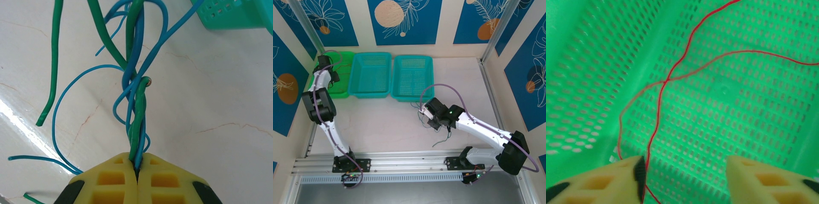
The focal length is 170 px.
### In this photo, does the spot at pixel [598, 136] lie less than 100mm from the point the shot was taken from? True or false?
False.

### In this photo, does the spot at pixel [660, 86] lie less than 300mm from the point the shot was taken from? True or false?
True.

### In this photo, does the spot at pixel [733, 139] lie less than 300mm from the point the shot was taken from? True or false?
True.

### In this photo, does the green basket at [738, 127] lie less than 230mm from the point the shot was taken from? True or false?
True.

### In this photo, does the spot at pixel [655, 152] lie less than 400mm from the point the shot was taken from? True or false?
True.

